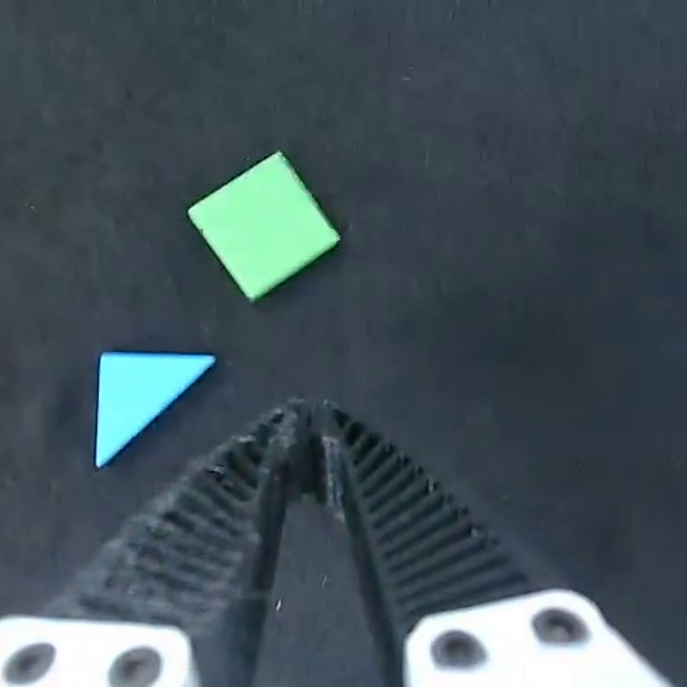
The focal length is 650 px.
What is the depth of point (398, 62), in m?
0.23
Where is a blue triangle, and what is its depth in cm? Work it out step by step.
Pixel: (136, 400)
Opposite edges: (102, 354), (158, 415)
Size in pixels = √((158 - 102)² + (415 - 354)²) = 83 px
Actual size ≈ 2.6 cm
Depth = focal length · actual size / size in pixels = 650 · 2.6 / 83 = 20.4 cm
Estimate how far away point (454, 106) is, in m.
0.23
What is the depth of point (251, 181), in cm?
20.6
